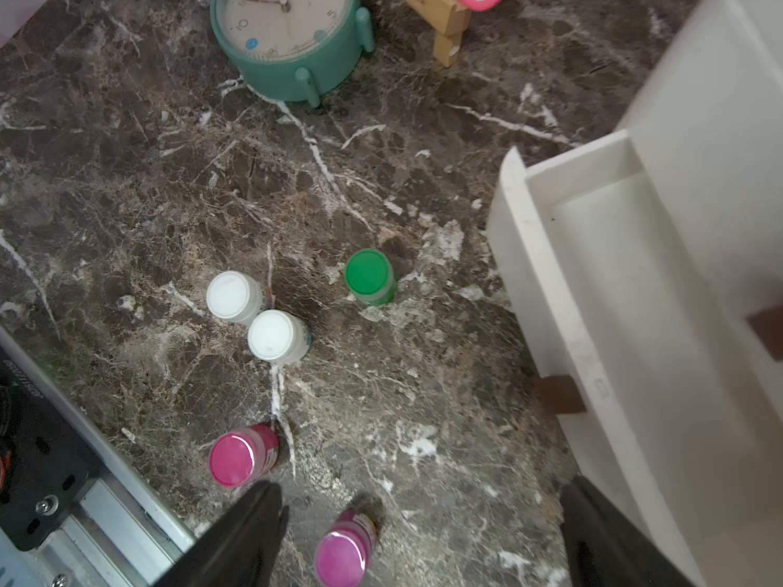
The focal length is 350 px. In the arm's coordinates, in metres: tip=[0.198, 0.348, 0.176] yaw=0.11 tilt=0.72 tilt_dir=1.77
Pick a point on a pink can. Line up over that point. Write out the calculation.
Pink can: pixel (345, 550)
Spot straight below the gripper: (436, 436)
Gap right in the picture ≈ -0.055 m
Gap up in the picture ≈ -0.059 m
Picture right, in the arm's axes = (cos(yaw), sin(yaw)) = (cos(0.11), sin(0.11)) = (0.994, 0.110)
Picture up, in the arm's axes = (-sin(yaw), cos(yaw)) = (-0.110, 0.994)
Move = gap right * picture right + gap up * picture up = -0.055 * (0.994, 0.110) + (-0.059) * (-0.110, 0.994) = (-0.048, -0.065) m
Target = tip + move = (0.198, 0.348) + (-0.048, -0.065) = (0.150, 0.283) m
Length of the move = sqrt((-0.048)^2 + (-0.065)^2) = 0.081 m
Lined up to begin with (within 0.02 m)? 0.081 >= 0.02, so no
